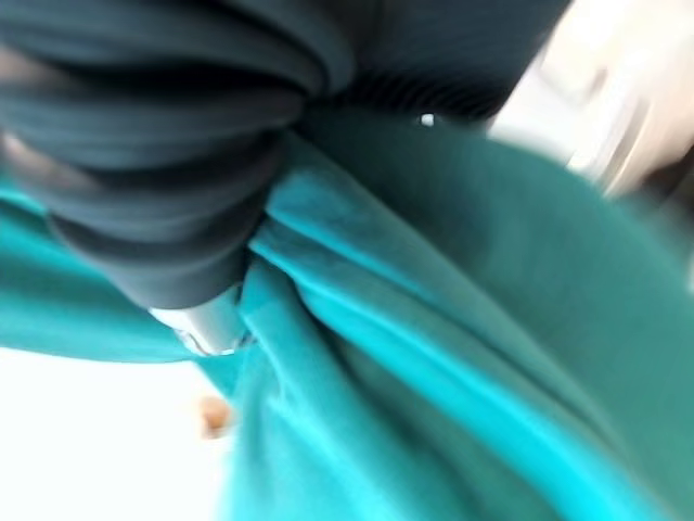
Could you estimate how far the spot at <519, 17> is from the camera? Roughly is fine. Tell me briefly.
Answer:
I'd say 74 mm.
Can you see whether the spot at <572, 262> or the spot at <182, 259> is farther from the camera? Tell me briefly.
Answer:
The spot at <572, 262>, it's more distant.
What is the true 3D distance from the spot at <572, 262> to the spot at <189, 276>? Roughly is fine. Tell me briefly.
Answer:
Straight line: 112 mm.
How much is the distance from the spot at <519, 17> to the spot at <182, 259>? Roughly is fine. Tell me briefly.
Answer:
It's about 91 mm.
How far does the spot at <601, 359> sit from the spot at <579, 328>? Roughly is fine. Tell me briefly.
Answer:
About 11 mm, straight-line.
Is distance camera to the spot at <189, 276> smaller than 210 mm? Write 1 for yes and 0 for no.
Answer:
1
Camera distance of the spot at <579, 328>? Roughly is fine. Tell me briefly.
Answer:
I'd say 102 mm.
